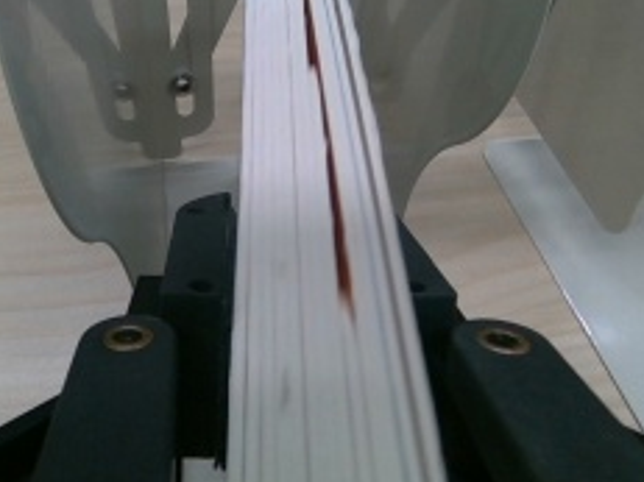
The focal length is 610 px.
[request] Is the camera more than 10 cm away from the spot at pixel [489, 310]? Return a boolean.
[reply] True
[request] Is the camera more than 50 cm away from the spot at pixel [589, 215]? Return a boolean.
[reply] False
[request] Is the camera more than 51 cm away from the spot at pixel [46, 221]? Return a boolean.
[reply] False
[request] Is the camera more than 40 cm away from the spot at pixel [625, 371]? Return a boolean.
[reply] False
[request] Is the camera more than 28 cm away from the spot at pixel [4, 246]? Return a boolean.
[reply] False
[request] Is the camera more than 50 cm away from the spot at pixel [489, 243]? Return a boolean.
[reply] False
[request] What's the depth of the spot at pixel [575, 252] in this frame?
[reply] The camera is 23.6 cm from the spot at pixel [575, 252].
